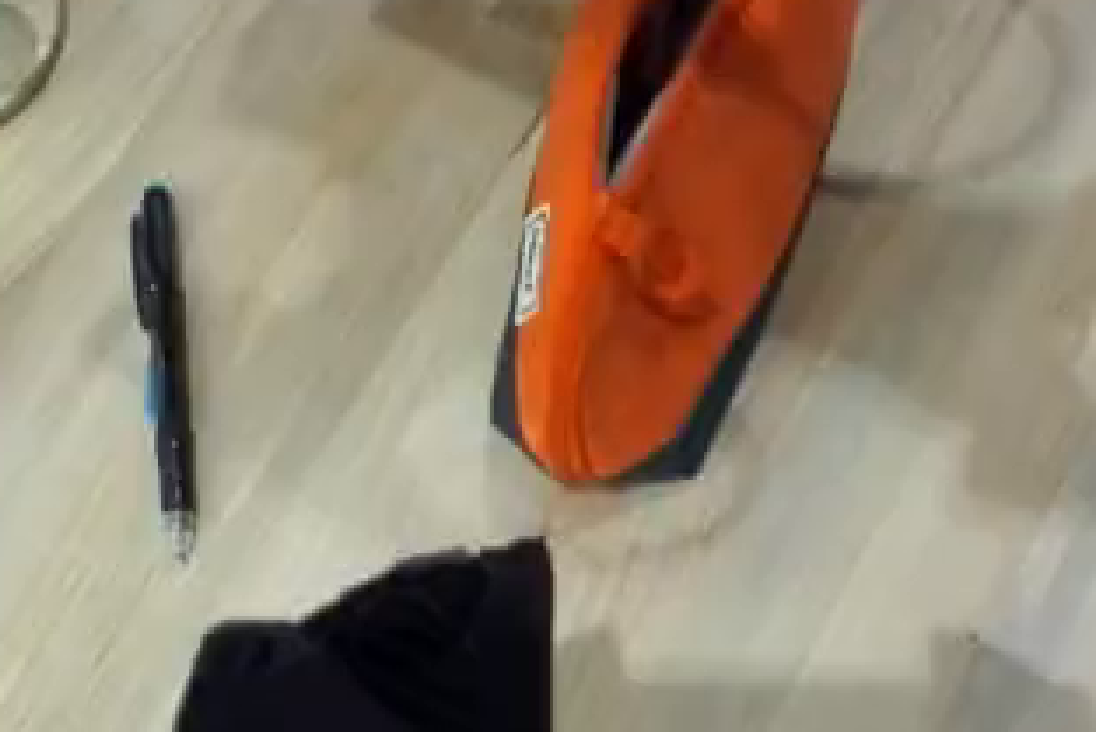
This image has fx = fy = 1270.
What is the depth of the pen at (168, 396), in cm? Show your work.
Real span ≈ 14.3 cm
Edge pixels: (147, 183), (185, 560)
Apparent span = sqrt((185 - 147)^2 + (560 - 183)^2) = 379 px
Depth = focal length * real span / apparent span = 1270 * 14.3 / 379 = 47.9 cm
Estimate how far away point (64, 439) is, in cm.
46.8
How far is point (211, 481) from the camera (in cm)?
45.8
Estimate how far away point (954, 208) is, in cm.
45.4
